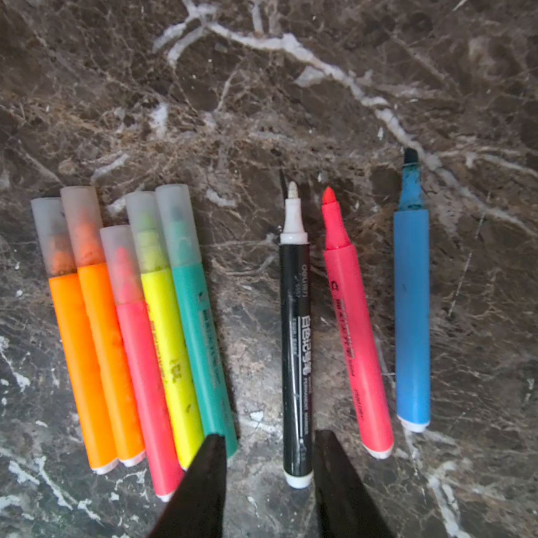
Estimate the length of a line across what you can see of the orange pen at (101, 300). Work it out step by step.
Real size: about 13.2 cm
Opposite edges: (77, 186), (136, 464)
Size in the image = sqrt((136 - 77)^2 + (464 - 186)^2) = 284 px
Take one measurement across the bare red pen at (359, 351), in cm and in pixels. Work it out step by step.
Real size: about 12.2 cm
Opposite edges: (326, 188), (382, 458)
Size in the image = sqrt((382 - 326)^2 + (458 - 188)^2) = 276 px
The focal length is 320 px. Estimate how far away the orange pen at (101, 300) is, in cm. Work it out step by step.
Depth = focal length * real size / size in the image = 320 * 13.2 / 284 = 14.9 cm
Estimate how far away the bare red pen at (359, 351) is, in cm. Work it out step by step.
Depth = focal length * real size / size in the image = 320 * 12.2 / 276 = 14.1 cm
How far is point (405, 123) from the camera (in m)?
0.150
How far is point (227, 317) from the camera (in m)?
0.165
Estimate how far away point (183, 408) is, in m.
0.158
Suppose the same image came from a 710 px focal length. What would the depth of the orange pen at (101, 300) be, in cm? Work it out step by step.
Depth = focal length * real size / size in the image = 710 * 13.2 / 284 = 33.0 cm
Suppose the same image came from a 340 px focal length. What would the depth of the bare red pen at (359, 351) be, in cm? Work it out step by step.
Depth = focal length * real size / size in the image = 340 * 12.2 / 276 = 15.0 cm
